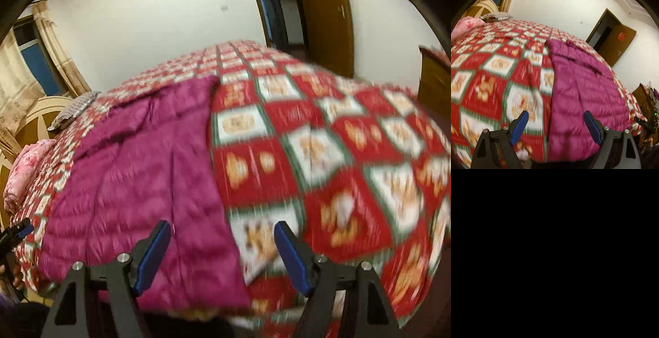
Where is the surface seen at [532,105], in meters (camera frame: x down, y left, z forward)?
(0.032, 0.047, 0.153)

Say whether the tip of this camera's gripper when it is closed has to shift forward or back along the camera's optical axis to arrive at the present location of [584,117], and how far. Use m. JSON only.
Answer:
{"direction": "back", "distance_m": 0.026}

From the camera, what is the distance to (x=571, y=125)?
0.462 ft

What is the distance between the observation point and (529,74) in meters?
0.190

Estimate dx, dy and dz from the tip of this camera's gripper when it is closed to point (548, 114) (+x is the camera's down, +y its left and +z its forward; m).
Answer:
(0.016, 0.014, 0.026)

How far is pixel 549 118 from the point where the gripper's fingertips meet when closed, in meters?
0.034

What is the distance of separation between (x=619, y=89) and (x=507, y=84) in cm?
61.9

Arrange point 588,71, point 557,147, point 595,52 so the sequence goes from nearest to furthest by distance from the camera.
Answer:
point 557,147 < point 588,71 < point 595,52

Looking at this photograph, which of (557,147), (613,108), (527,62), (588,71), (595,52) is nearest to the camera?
(557,147)

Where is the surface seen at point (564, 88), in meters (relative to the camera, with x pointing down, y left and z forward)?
(-0.002, -0.020, 0.198)

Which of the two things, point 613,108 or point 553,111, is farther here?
point 613,108

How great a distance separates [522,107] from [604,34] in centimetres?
488.9

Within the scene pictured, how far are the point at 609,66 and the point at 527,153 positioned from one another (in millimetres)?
1035

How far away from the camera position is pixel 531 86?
17.6 centimetres

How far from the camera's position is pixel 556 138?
4.69 inches

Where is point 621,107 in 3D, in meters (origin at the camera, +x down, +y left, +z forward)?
(0.087, -0.323, 0.287)

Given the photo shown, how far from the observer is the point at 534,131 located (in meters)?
0.125

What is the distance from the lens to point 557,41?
1.235ft

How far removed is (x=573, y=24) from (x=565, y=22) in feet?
0.751

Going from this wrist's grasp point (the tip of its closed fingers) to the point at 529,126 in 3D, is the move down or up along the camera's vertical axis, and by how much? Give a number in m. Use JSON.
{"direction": "down", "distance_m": 0.031}

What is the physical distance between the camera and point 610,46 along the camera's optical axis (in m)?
2.000

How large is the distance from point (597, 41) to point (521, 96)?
16.083 ft

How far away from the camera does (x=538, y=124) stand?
0.137 metres

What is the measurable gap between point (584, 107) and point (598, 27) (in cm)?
470.1

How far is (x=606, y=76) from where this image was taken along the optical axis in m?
0.402

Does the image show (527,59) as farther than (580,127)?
Yes

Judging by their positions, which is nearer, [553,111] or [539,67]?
[553,111]
